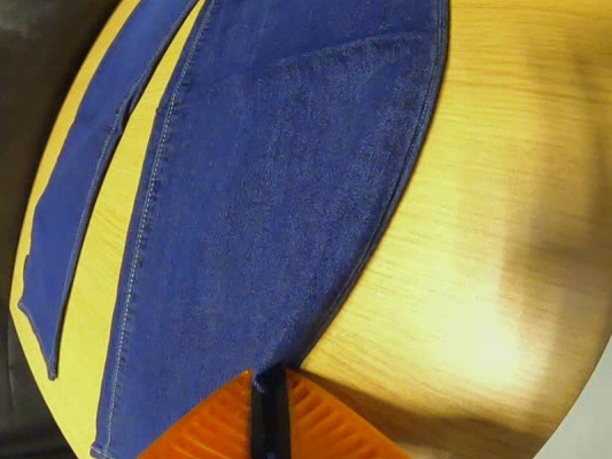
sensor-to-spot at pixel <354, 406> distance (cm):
11.6
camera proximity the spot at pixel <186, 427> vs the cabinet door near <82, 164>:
No cabinet door in view.
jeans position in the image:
<281, 142>
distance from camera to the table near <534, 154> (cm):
9.6
